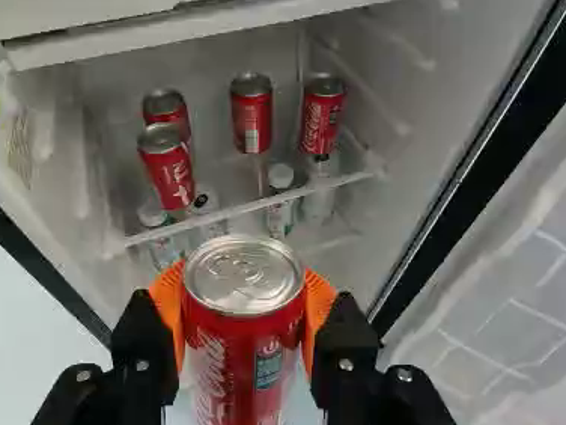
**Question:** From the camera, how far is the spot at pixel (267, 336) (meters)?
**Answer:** 0.147 meters.

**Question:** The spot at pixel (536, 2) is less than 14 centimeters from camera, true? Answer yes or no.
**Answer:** No.

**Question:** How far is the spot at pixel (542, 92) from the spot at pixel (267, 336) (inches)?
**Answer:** 12.5 inches.

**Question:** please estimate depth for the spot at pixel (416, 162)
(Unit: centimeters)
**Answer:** 46.7 centimeters.

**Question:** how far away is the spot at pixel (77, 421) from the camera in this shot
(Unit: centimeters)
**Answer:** 10.1 centimeters.

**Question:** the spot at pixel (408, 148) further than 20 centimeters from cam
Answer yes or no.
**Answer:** Yes.

